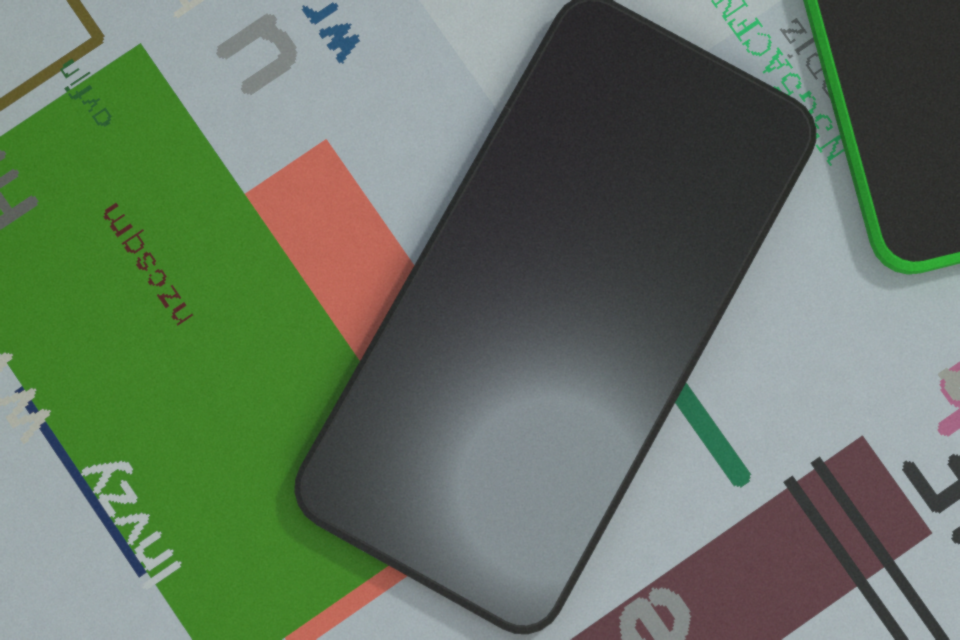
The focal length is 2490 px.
The distance between the lens and the phone at (555,314) is 59 cm.
Point (622,488) lies at roughly 58 cm from the camera.
Point (250,52) has a depth from the camera of 60 cm.
Measured from the camera, point (703,216) is 59 cm away.
